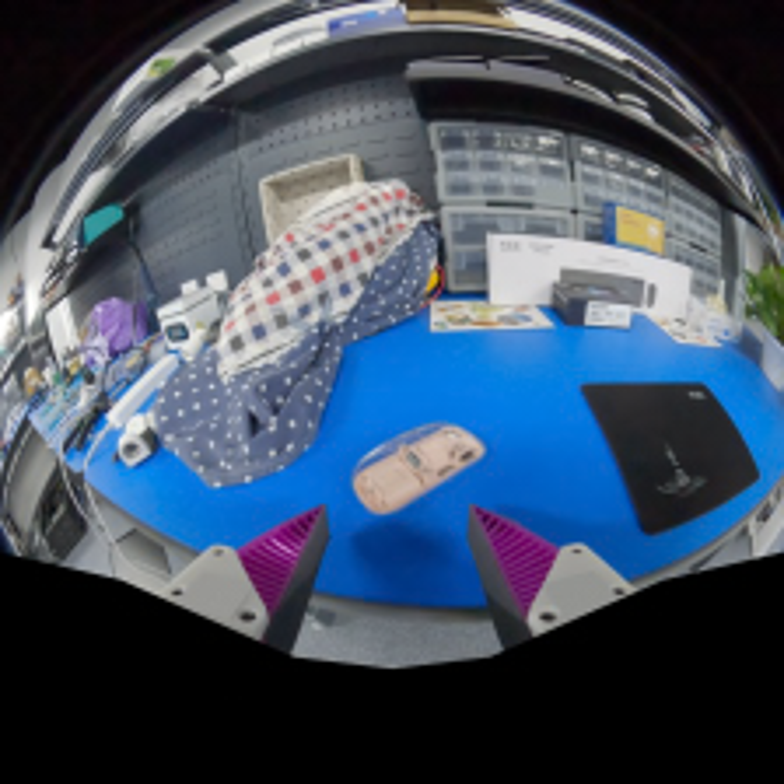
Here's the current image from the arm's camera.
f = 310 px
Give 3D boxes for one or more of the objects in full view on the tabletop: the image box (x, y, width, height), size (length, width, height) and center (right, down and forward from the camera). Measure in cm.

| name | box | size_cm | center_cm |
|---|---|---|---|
| beige computer mouse | [354, 427, 132, 87] | [10.9, 4.1, 1.8] | [2.4, 6.2, 24.5] |

